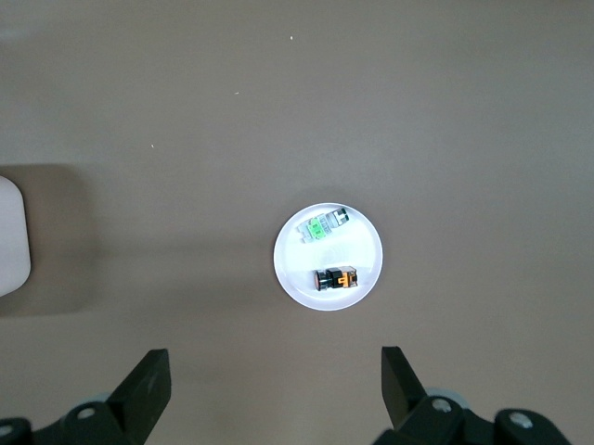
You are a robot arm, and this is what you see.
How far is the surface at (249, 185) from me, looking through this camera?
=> 610 millimeters.
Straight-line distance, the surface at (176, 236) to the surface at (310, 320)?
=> 273 millimeters.
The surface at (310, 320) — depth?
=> 631 millimeters.
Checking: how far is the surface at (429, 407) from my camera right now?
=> 104 millimeters.
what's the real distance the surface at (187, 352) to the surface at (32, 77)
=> 529 millimeters.
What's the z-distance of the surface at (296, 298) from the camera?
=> 612 millimeters.
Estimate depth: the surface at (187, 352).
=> 629 millimeters.
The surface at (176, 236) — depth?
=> 613 millimeters.
